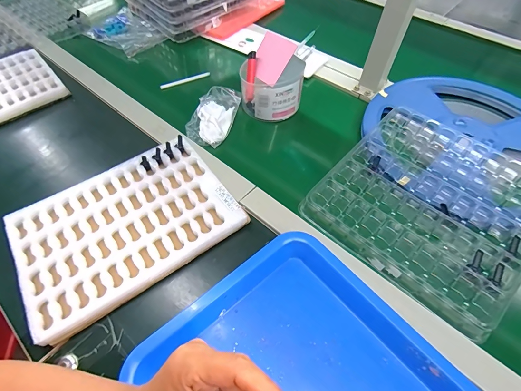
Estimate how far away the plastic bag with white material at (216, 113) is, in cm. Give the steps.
Endpoints: (229, 88), (199, 145)
Actual span ≈ 11.5 cm
Span in pixels = √((229 - 199)² + (145 - 88)²) = 64 px
Focal length ≈ 300 px
Distance from the camera = focal length × actual span / span in pixels = 300 × 11.5 / 64 = 53.9 cm
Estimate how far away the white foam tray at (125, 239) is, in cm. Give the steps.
Endpoints: (28, 330), (237, 201)
Actual span ≈ 33.7 cm
Span in pixels = √((237 - 28)² + (330 - 201)²) = 246 px
Distance from the camera = focal length × actual span / span in pixels = 300 × 33.7 / 246 = 41.1 cm
